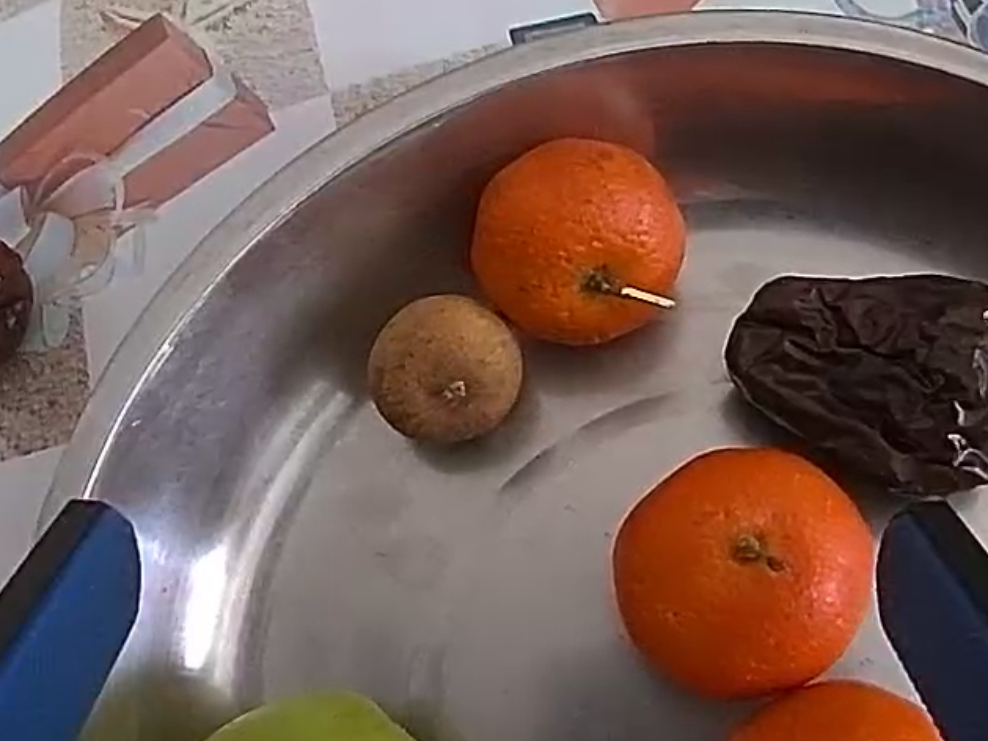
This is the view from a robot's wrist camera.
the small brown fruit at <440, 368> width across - 1.0 in.
